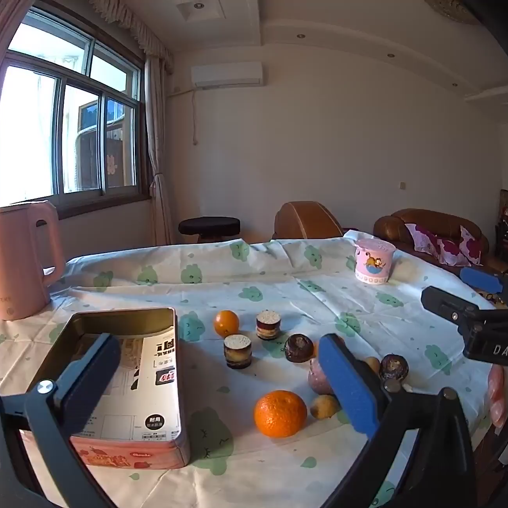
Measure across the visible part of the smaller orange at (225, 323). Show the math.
True span ≈ 3.6 cm
Endpoints: (214, 327), (239, 319)
Span in the image = √((239 − 214)² + (327 − 319)²) = 26 px
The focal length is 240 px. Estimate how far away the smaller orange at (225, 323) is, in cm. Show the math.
Distance from the camera = focal length × true span ÷ span in the image = 240 × 3.6 ÷ 26 = 33.2 cm
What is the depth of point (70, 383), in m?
0.065
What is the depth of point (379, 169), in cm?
210.9
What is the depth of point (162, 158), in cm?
227.1
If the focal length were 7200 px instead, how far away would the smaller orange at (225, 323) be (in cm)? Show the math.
Distance from the camera = focal length × true span ÷ span in the image = 7200 × 3.6 ÷ 26 = 996.9 cm
